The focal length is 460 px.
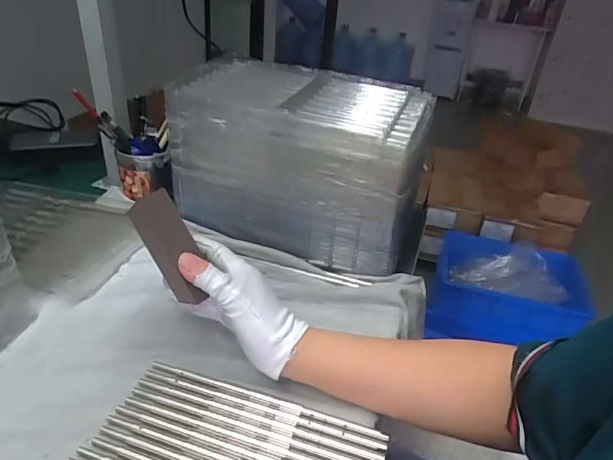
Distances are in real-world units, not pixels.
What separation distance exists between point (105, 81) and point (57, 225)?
0.651 feet

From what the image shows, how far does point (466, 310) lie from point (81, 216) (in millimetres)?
1060

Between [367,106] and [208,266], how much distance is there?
0.813 feet

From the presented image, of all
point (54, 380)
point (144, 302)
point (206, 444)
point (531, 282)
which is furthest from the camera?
point (531, 282)

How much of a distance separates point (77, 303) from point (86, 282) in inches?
1.11

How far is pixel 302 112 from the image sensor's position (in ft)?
1.569

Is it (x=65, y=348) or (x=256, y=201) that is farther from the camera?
(x=256, y=201)

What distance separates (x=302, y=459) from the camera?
0.346 m

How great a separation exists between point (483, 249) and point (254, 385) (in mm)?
1268

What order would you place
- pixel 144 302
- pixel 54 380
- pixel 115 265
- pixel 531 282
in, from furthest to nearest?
pixel 531 282, pixel 115 265, pixel 144 302, pixel 54 380

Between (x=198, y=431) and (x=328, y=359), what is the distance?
11.6cm

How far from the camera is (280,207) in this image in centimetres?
51.5

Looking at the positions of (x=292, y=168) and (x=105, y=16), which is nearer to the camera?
(x=292, y=168)

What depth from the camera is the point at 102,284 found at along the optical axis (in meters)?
0.502

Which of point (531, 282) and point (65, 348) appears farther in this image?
point (531, 282)

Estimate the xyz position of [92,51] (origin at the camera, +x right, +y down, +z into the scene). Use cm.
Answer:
(-27.1, -22.7, 58.5)

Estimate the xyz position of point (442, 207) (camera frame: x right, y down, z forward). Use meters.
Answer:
(0.507, -0.084, 1.719)

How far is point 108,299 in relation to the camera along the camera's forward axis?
0.478 meters

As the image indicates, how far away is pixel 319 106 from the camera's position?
19.85 inches

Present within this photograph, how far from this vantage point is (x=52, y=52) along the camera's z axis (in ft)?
2.620

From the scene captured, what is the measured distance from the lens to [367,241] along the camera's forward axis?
1.658 ft

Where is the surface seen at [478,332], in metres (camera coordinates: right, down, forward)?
(0.484, 0.289, 1.295)

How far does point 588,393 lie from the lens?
0.855ft
